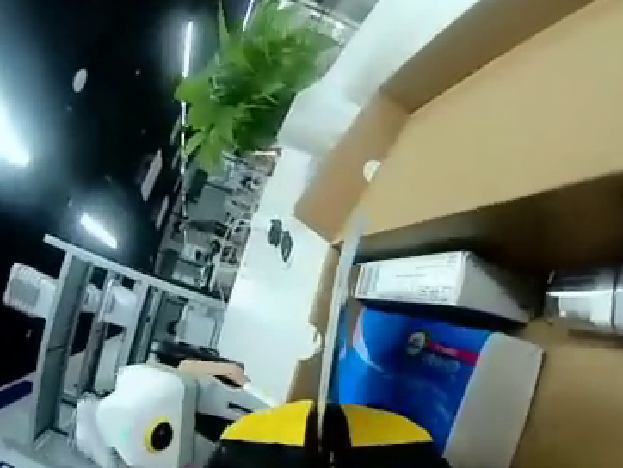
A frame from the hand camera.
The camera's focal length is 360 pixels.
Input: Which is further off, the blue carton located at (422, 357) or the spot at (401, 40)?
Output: The spot at (401, 40)
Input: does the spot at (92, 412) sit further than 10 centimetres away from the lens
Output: Yes
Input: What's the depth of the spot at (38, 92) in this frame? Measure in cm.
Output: 200.8 centimetres
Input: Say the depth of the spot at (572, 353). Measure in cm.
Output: 14.8 centimetres
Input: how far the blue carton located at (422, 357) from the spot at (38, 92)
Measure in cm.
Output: 302.5 centimetres
